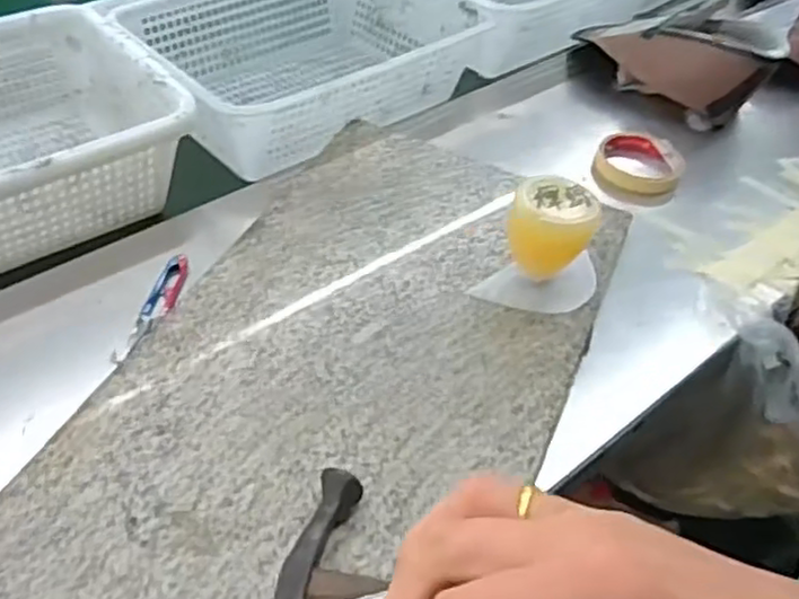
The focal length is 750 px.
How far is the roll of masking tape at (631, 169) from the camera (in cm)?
80.0
